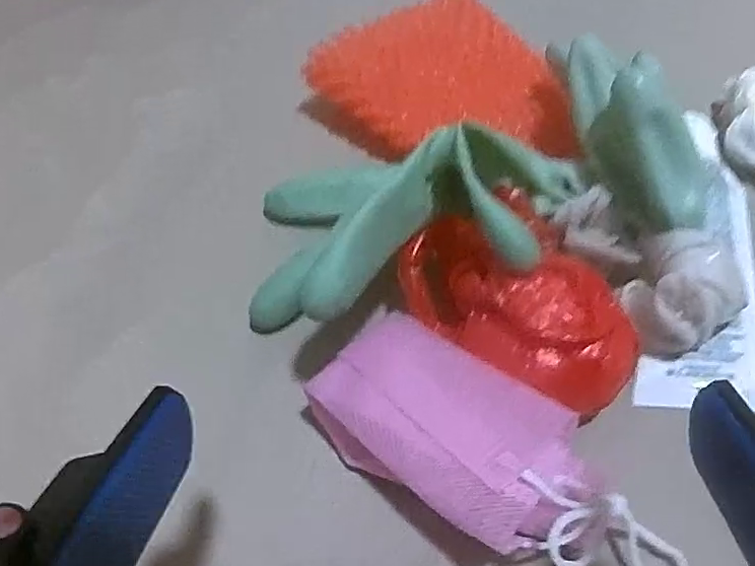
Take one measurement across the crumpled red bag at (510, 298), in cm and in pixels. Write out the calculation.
True span ≈ 8.1 cm
Edges: (434, 221), (612, 401)
Span in pixels = √((612 − 434)² + (401 − 221)²) = 253 px
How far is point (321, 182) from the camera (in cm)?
25.4
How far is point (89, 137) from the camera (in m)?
0.318
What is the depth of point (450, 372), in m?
0.168
